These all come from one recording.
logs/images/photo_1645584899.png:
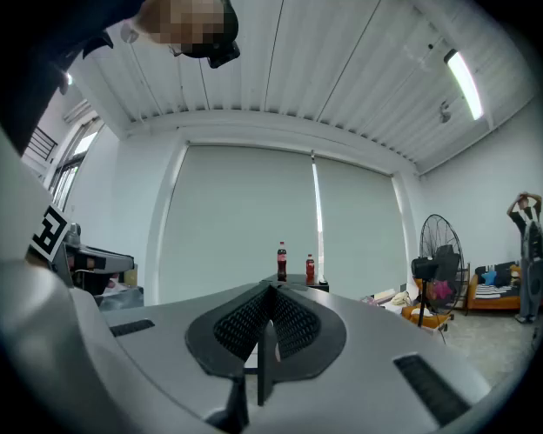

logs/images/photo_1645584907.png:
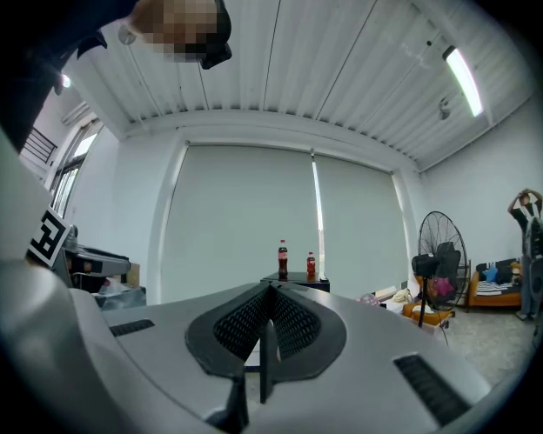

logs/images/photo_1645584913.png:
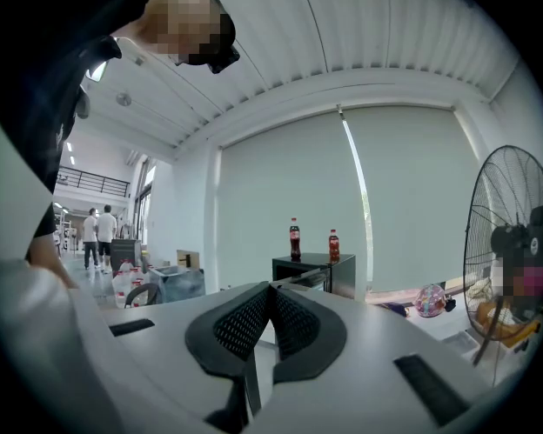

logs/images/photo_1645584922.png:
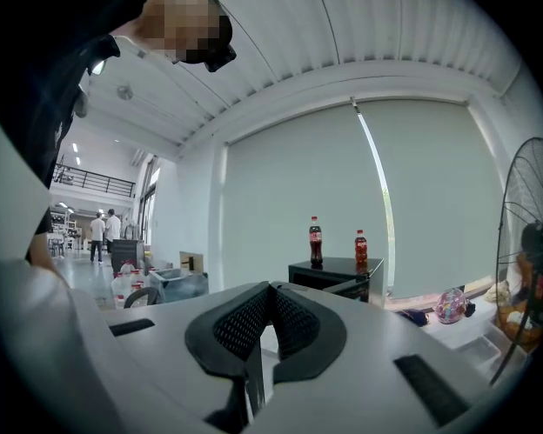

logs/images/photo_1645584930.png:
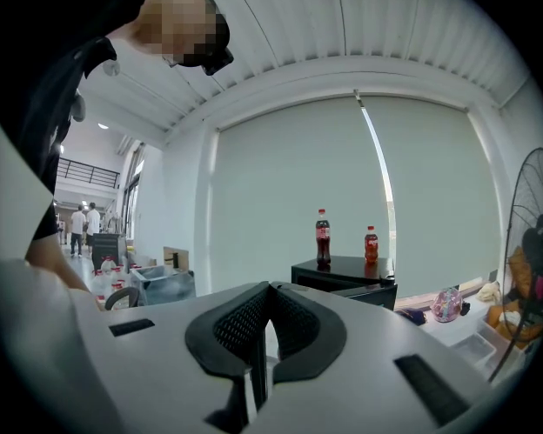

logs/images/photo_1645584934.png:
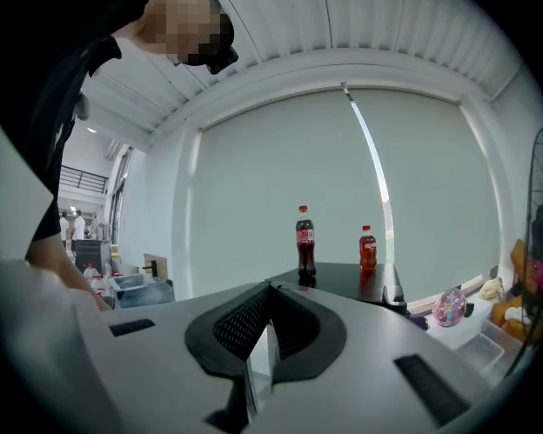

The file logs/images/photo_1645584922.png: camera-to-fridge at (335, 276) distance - 1.4 feet
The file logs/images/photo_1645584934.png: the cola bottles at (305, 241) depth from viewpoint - 1.3 feet
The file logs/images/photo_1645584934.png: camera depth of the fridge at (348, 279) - 1.1 feet
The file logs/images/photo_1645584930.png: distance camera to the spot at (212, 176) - 4.7 feet
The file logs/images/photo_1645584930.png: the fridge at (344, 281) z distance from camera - 1.2 feet
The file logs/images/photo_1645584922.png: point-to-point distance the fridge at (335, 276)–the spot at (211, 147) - 6.3 feet
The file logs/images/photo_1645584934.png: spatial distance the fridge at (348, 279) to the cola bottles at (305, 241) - 0.6 feet
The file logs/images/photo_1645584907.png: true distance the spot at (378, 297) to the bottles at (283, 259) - 5.5 feet
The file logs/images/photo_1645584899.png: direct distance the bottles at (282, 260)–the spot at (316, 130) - 5.3 feet
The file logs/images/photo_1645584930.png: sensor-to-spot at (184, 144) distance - 4.8 feet
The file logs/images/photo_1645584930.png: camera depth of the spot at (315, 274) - 1.5 feet
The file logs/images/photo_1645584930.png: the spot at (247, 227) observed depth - 3.9 feet
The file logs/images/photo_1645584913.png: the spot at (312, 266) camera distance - 1.8 feet
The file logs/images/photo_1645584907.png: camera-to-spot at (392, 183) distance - 6.0 feet
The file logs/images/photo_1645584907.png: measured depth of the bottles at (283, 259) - 2.6 feet
